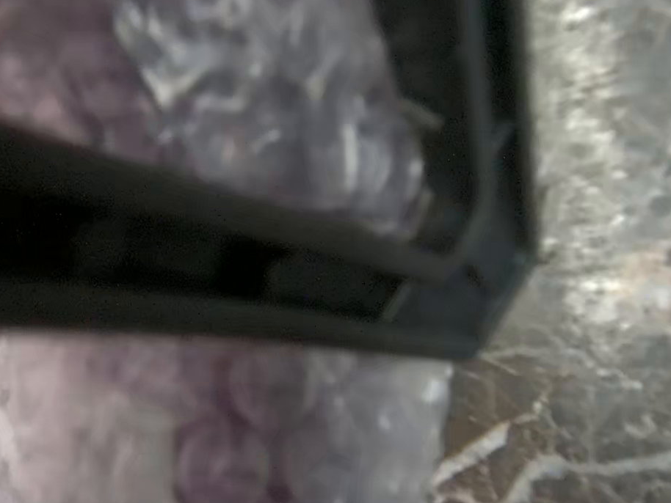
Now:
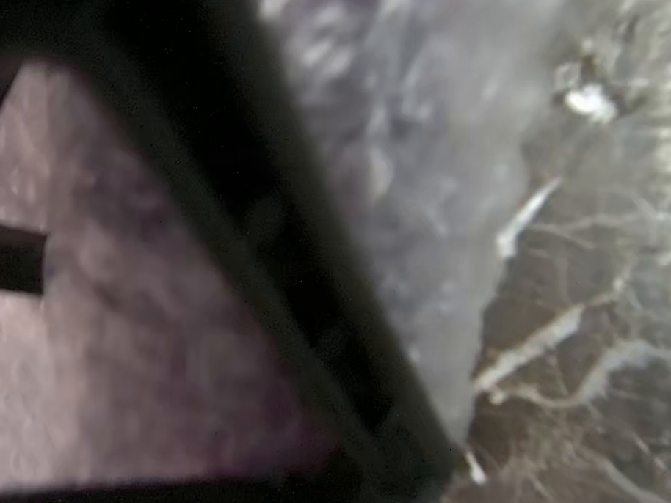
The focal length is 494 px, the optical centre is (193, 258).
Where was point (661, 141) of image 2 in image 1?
[569, 289]
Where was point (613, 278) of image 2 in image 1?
[533, 401]
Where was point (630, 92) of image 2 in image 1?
[544, 247]
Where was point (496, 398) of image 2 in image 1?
[437, 501]
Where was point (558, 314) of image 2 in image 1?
[488, 429]
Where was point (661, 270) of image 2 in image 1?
[571, 396]
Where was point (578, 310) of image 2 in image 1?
[504, 427]
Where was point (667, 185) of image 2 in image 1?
[574, 325]
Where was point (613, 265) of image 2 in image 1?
[533, 390]
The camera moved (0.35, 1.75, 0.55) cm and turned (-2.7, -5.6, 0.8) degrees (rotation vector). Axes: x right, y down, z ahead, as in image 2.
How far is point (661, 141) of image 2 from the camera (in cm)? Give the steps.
In image 1: (569, 289)
Lens distortion: small
With the camera's turn undone = (569, 289) rotated by (2.7, 5.6, -0.8) degrees = (651, 261)
Shift in y = 261 - 141 = 120 px
Pixels from centre = 261 - 258 = 3 px
Depth = (focal length · move down - pixels from centre · move ahead) / shift = (494 · 1.75 - 3 · 0.55) / 120 = (864.5 - 1.65) / 120 = 862.85 / 120 = 7.2 cm
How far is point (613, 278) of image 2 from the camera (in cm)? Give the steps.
In image 1: (533, 401)
Lens distortion: small, but non-square pixels can throw off triangulation
Depth by eye ≈ 8.4 cm
